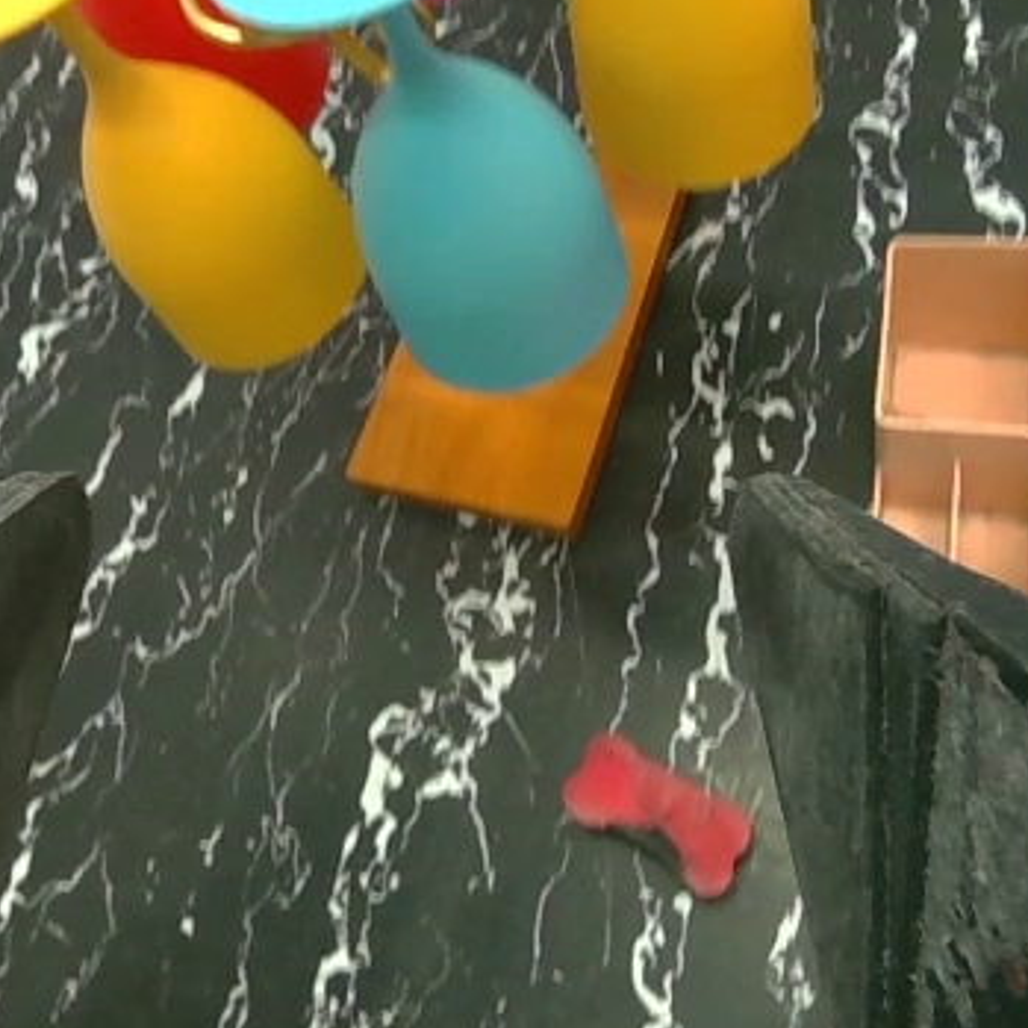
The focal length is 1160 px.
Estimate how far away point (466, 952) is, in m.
0.472
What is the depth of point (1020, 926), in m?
0.078
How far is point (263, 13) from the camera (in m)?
0.254
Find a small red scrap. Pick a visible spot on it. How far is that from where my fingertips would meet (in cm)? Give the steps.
Where the fingertips would meet: at (398, 495), depth ~ 14.9 cm
Small red scrap: at (620, 787), depth ~ 46.4 cm
Ahead = object depth - fingertip depth = 46.4 - 14.9 = 31.5 cm
Right of the fingertips ~ 7.2 cm
Down from the fingertips ~ 15.3 cm
Total distance = sqrt(ahead**2 + right**2 + down**2) = sqrt(31.5**2 + 7.2**2 + 15.3**2) = 35.8 cm
